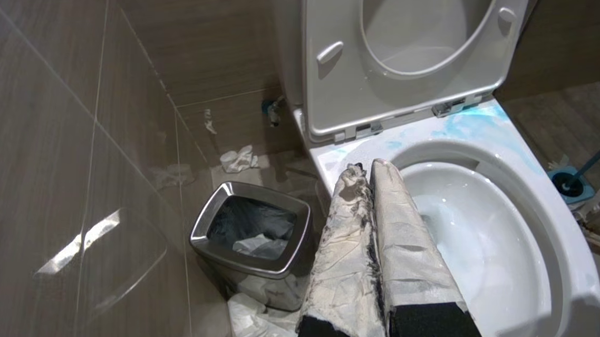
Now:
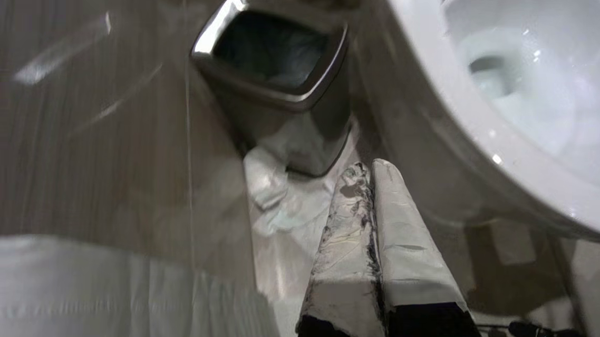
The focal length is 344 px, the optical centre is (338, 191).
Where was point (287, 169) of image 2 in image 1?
[267, 307]
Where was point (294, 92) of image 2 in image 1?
[275, 267]
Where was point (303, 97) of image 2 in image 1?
[282, 270]
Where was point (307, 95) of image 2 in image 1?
[284, 268]
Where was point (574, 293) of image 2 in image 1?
out of view
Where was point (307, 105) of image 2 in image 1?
[286, 274]
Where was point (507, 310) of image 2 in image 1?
out of view
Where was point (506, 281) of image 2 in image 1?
out of view
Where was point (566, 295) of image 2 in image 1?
out of view
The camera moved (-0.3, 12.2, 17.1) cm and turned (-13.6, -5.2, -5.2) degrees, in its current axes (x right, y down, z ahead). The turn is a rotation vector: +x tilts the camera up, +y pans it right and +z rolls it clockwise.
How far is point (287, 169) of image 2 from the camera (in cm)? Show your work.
Same point in image 1: (267, 307)
Lens distortion: small
With the camera's turn undone = (267, 307) rotated by (13.6, 5.2, 5.2) degrees = (296, 215)
Disparity in y = 215 - 169 = 46 px
Pixels from centre = 215 - 191 = 24 px
Depth = (focal length · move down - pixels from centre · move ahead) / disparity = (344 · 12.2 - 24 · 17.1) / 46 = (4196.8 - 410.4) / 46 = 3786.4 / 46 = 82.3 cm
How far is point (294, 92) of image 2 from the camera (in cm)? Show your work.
Same point in image 1: (275, 267)
Lens distortion: small
With the camera's turn undone = (275, 267) rotated by (13.6, 5.2, 5.2) degrees = (305, 179)
Disparity in y = 179 - 92 = 87 px
Pixels from centre = 179 - 191 = -12 px
Depth = (focal length · move down - pixels from centre · move ahead) / disparity = (344 · 12.2 - (-12) · 17.1) / 87 = (4196.8 - (-205.2)) / 87 = 4402 / 87 = 50.6 cm
